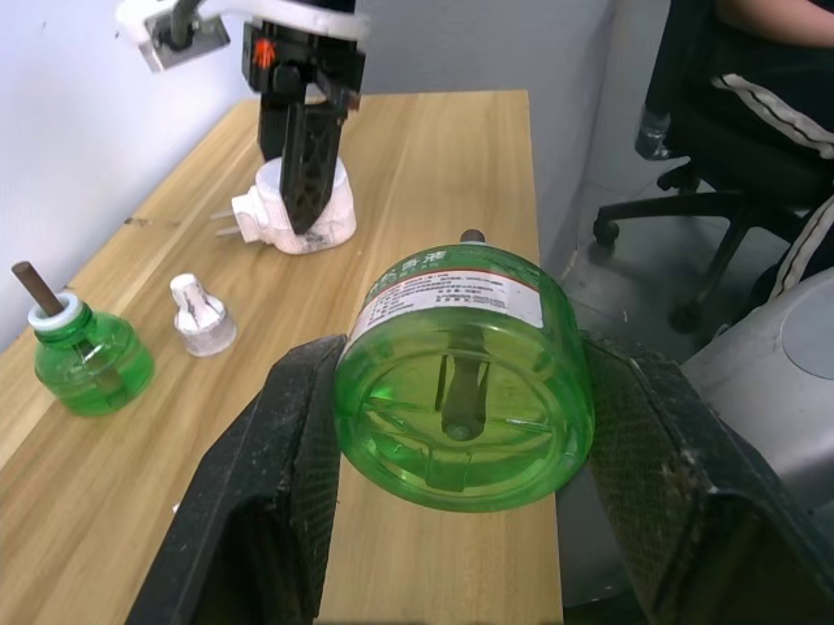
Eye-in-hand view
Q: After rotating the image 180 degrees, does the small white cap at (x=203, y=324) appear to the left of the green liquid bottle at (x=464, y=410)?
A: no
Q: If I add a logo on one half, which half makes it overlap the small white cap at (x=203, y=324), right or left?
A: left
